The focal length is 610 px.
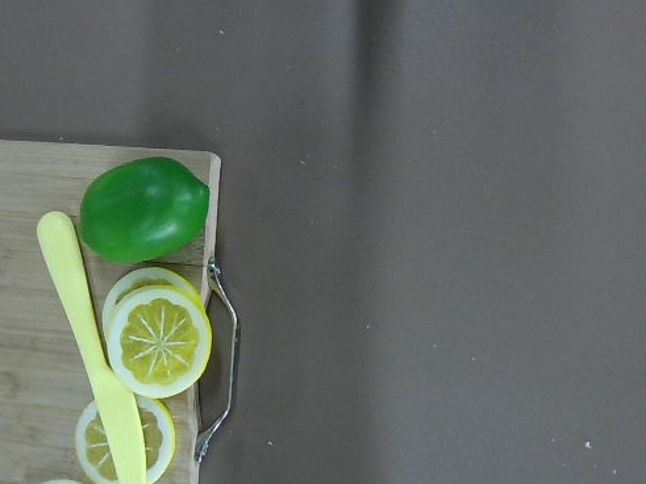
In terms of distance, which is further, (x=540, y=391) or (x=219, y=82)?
(x=219, y=82)

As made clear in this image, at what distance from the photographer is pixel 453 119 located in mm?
343

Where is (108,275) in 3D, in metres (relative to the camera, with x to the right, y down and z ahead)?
(-0.123, 0.019, 0.351)

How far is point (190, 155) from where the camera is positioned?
1.144 feet

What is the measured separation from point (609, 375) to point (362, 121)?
7.73 inches

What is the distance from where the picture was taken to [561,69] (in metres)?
0.34

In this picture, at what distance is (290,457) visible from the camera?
1.159 ft

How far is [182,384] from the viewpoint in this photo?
32.9 cm

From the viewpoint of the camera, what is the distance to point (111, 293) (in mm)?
343

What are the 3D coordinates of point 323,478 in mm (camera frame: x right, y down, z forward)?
(0, 136, 351)

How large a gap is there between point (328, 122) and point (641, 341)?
0.21m

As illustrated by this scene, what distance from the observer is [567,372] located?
334mm

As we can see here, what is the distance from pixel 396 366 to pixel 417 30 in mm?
192

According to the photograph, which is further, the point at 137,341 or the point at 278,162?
the point at 278,162

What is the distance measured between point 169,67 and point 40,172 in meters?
0.10

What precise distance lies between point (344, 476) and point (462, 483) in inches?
2.62

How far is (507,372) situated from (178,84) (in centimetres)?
25.3

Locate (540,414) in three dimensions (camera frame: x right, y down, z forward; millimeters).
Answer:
(120, 96, 335)

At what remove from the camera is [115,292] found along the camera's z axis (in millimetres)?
343

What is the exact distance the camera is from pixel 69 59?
1.222 ft
